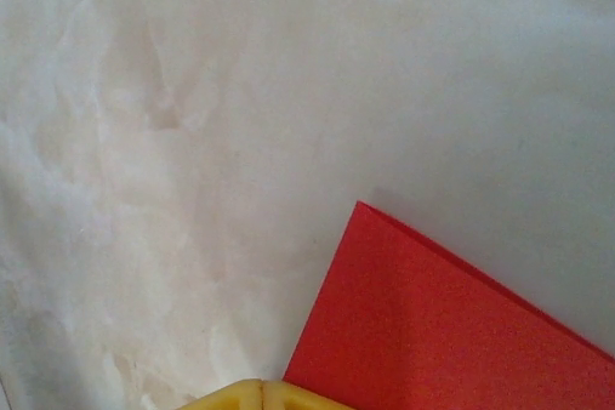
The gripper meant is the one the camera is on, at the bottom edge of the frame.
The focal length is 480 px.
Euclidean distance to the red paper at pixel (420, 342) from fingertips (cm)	3.8
